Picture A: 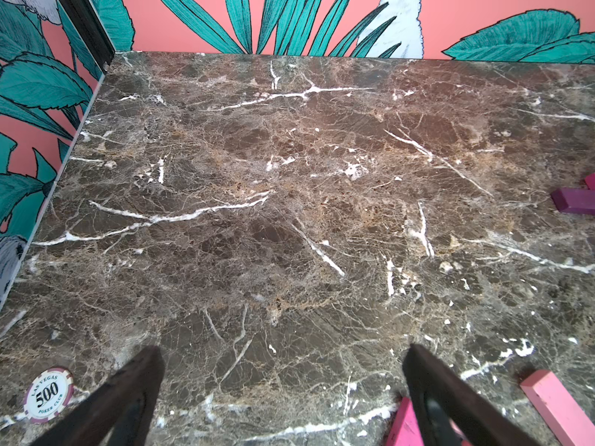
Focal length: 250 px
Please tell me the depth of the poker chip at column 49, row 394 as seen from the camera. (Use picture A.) About 8.6 inches
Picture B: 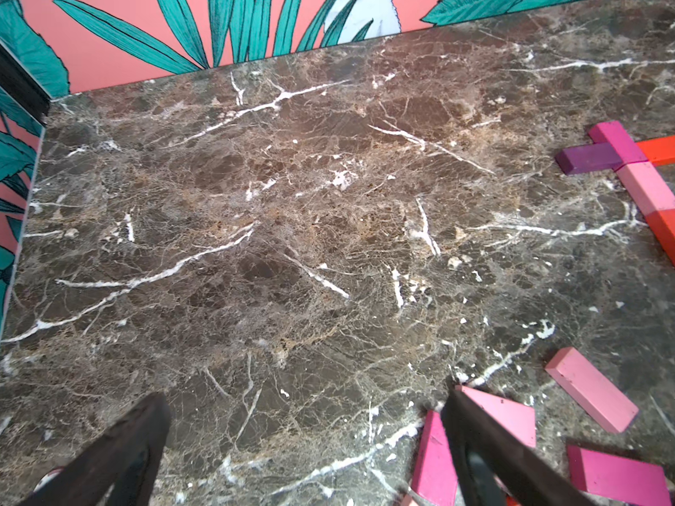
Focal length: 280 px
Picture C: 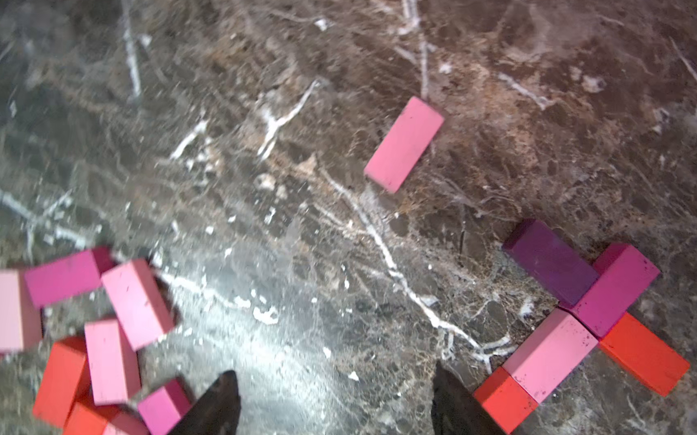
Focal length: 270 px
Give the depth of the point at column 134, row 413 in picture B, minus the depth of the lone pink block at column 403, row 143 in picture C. -5.1 inches
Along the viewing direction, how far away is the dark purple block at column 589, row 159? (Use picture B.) About 15.0 inches
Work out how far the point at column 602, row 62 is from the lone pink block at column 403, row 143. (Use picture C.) About 6.4 inches
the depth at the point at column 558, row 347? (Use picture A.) About 11.2 inches
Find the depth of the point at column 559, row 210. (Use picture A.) About 14.1 inches
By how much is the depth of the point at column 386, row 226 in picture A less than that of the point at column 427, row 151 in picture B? 2.5 inches
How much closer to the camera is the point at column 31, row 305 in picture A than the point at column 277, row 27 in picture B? 7.6 inches
